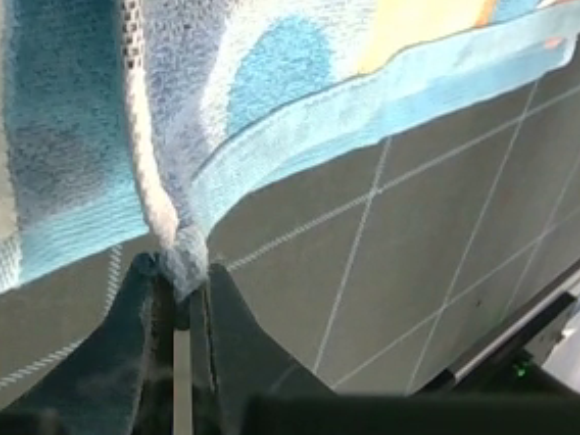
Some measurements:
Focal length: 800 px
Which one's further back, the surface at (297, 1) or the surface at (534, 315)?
My answer is the surface at (534, 315).
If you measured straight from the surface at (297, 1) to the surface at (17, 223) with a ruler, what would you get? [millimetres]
74 millimetres or so.
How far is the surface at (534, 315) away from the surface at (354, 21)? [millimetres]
Around 409 millimetres, point to point.
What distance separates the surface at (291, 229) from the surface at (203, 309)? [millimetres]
They're about 131 millimetres apart.
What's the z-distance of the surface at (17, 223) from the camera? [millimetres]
The camera is 148 millimetres from the surface at (17, 223).
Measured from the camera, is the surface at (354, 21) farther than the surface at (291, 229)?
no
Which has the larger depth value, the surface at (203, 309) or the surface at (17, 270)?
That's the surface at (17, 270).
